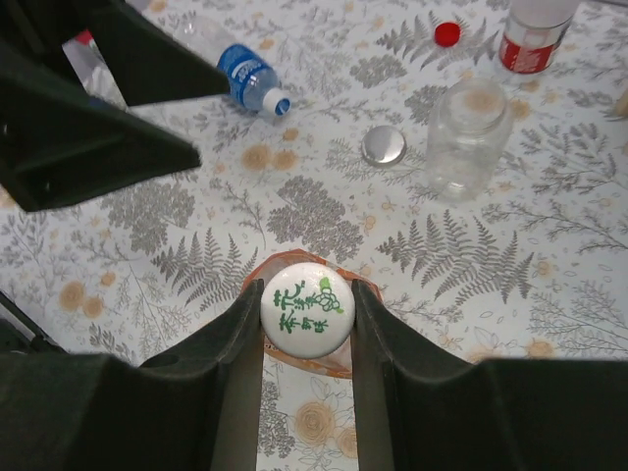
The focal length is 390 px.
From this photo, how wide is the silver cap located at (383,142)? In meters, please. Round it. 0.05
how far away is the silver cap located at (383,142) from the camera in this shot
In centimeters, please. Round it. 46
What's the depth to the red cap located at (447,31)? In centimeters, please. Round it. 49
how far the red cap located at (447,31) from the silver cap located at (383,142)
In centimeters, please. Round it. 18
